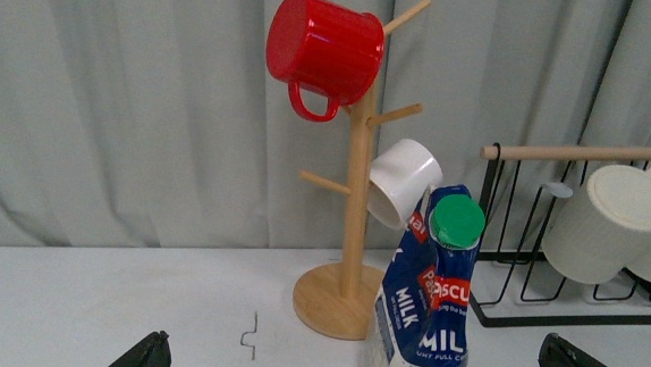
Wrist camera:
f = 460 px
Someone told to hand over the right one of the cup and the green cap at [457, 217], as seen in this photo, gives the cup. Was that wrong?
Yes.
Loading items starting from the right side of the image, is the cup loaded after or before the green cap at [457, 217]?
After.
